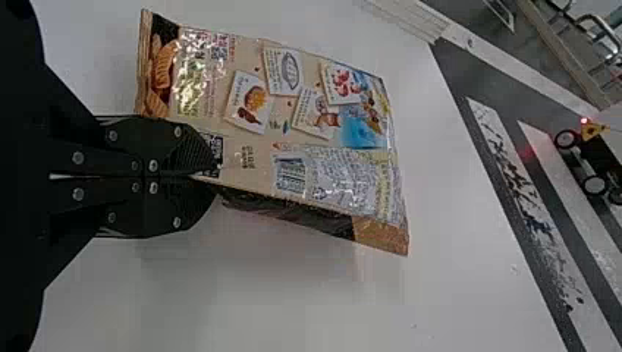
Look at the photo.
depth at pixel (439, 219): 34.6 centimeters
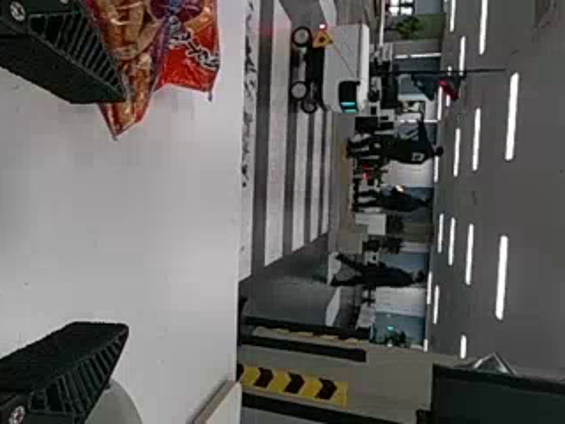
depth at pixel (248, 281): 284.8 centimeters
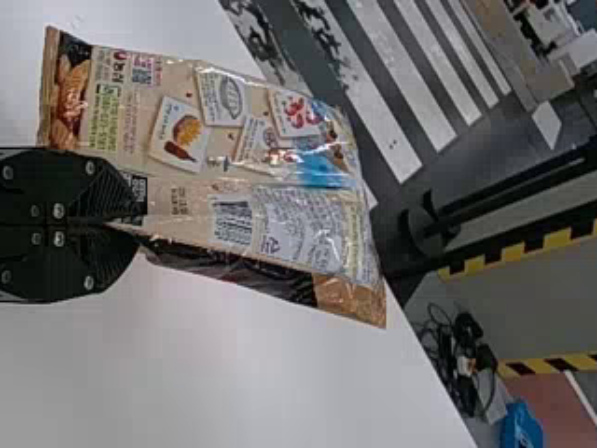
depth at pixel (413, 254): 216.0 centimeters
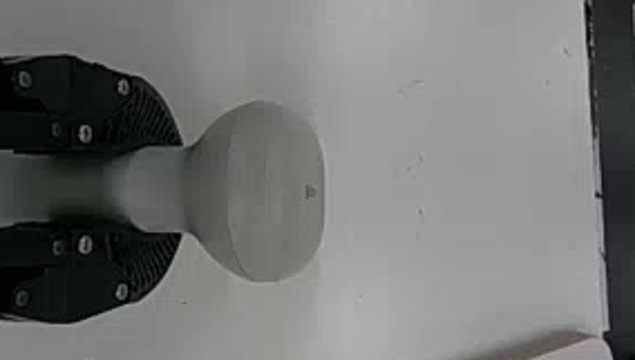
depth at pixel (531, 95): 39.6 centimeters
